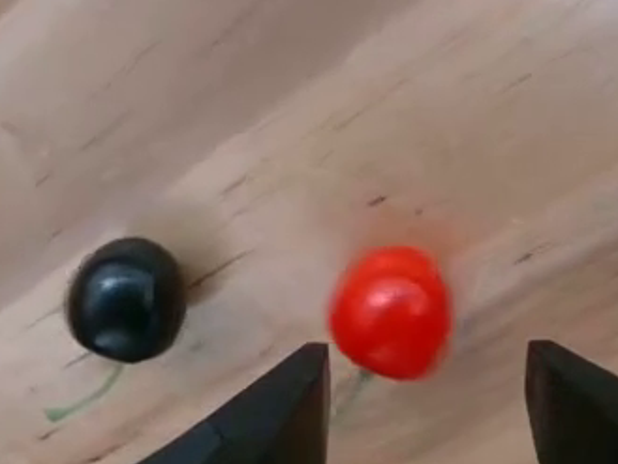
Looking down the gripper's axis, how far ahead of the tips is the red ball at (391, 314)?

0.009 m

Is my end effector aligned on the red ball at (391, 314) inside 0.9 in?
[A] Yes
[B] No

[A]

